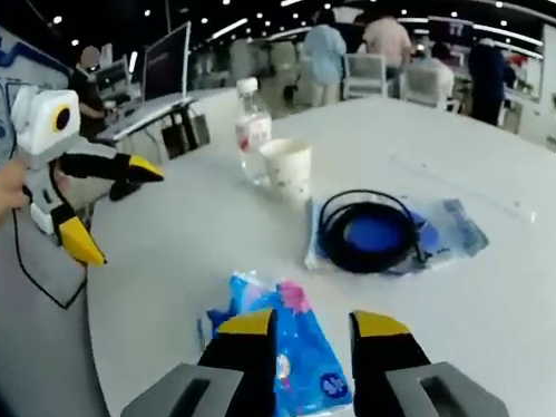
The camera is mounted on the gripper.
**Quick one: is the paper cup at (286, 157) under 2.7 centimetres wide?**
no

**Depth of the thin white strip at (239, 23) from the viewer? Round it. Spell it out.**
three hundred eighty-nine centimetres

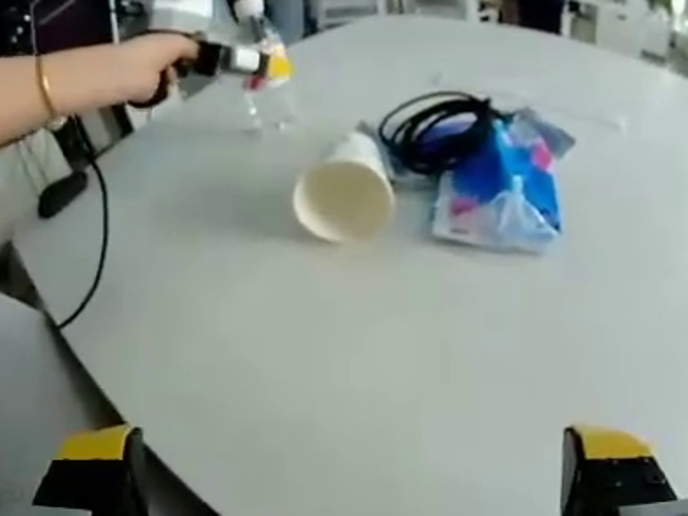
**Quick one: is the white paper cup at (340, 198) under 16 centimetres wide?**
yes

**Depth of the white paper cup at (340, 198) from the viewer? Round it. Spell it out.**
twenty-seven centimetres

